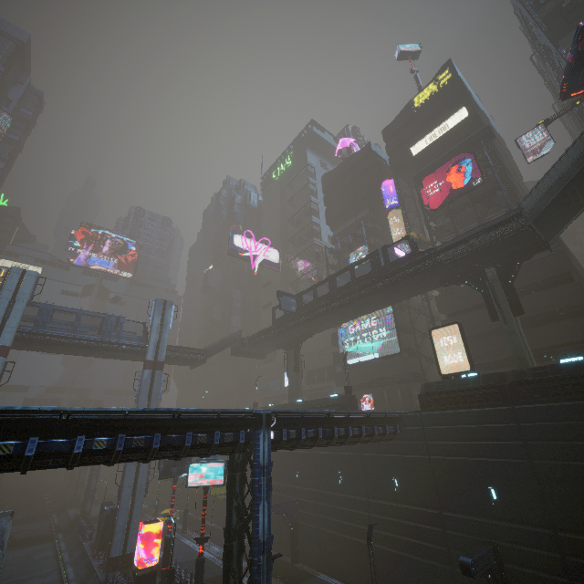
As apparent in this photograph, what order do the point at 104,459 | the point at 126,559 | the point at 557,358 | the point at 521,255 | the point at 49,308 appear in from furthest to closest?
the point at 49,308 → the point at 126,559 → the point at 557,358 → the point at 521,255 → the point at 104,459

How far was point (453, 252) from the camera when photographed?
23406mm

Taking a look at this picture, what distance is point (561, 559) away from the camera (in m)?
14.5

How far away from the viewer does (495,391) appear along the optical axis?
1894 cm

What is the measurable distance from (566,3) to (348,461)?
164ft

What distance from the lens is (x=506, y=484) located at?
16984mm

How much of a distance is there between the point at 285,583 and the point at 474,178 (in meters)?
42.3

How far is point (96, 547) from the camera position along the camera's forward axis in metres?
32.9

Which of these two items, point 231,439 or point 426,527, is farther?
point 426,527

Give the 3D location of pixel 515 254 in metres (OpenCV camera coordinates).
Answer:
(17.22, -2.92, 22.53)

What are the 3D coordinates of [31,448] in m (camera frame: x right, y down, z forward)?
(-8.72, 5.24, 9.77)

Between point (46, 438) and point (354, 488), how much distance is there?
22894mm

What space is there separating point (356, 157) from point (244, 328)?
49483 mm

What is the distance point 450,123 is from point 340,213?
19.8m

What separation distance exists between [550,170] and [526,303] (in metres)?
12.5

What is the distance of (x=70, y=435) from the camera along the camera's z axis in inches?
431

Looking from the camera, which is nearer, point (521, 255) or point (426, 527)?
point (426, 527)

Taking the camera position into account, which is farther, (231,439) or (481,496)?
(481,496)

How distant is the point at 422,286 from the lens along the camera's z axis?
28.0m

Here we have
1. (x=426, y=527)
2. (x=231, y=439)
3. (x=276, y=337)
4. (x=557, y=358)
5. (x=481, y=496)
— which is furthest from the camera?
(x=276, y=337)

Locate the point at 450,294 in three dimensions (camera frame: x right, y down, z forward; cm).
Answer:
(1776, 26, 3275)

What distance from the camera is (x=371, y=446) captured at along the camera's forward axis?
948 inches

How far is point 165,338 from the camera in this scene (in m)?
36.7
